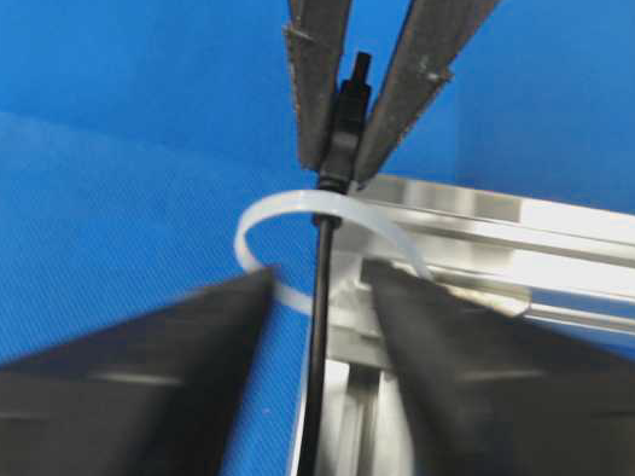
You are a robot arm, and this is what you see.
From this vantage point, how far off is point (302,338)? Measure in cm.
roughly 20.6 centimeters
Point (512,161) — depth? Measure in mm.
roughly 241 millimeters
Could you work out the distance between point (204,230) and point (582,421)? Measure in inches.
roughly 6.0 inches
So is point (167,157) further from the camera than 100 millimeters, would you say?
yep
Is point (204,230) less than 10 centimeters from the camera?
nope
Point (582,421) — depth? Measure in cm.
roughly 8.0 centimeters
